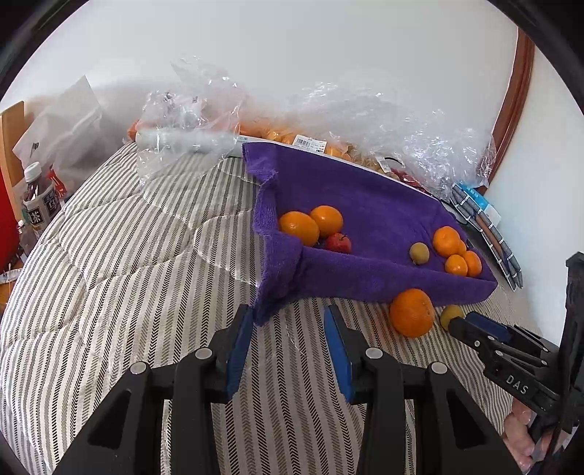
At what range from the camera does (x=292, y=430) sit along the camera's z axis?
9.4 centimetres

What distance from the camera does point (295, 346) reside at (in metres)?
0.14

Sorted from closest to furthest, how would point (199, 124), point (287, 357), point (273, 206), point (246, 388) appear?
point (246, 388) → point (287, 357) → point (273, 206) → point (199, 124)

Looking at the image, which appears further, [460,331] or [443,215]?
[443,215]

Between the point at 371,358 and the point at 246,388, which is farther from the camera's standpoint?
the point at 246,388

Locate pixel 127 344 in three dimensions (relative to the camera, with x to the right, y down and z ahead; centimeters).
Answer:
(-9.6, 5.5, 10.1)

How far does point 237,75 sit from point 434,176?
1.468ft

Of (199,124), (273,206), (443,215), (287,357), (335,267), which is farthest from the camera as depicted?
(443,215)

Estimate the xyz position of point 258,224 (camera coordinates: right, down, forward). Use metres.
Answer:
(-0.020, -0.020, 0.154)

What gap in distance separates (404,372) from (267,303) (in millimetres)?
87

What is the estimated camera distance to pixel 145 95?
1.011 ft

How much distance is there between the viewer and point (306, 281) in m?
0.15

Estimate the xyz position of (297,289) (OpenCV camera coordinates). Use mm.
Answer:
(6, 26, 155)

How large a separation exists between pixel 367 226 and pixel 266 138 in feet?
0.79

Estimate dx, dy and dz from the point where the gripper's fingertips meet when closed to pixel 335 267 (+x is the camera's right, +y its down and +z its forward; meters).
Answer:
(0.033, -0.025, 0.021)

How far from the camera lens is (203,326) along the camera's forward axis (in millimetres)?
128

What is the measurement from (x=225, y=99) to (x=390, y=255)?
0.864 ft

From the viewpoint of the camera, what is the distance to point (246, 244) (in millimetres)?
188

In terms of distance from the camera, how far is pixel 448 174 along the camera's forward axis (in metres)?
0.35

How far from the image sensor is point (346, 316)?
0.532 ft

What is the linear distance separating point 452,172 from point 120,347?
0.55m

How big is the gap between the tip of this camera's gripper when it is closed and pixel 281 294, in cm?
1.3

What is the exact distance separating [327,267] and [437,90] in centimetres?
57.6

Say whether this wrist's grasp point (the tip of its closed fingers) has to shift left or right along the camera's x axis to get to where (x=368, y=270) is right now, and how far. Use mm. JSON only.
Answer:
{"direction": "right", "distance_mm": 59}

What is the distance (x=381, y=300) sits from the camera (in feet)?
0.59

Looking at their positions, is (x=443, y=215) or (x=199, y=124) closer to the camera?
(x=199, y=124)

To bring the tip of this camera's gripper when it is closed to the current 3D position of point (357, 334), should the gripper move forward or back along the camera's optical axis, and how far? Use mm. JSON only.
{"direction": "back", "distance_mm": 42}
